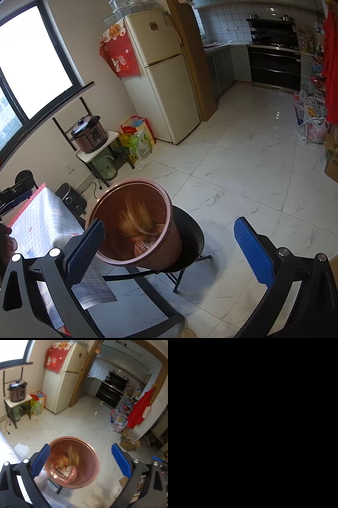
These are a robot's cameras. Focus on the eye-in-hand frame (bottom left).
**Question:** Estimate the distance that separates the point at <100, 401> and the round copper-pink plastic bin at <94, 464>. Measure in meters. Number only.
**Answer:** 2.880

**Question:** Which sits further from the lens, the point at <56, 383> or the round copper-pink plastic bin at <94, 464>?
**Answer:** point at <56, 383>

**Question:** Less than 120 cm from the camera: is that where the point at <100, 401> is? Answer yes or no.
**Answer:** no

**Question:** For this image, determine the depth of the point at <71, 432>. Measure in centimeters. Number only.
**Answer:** 136.3

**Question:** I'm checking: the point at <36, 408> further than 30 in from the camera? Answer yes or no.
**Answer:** yes

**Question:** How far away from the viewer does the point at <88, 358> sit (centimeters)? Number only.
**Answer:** 114.9

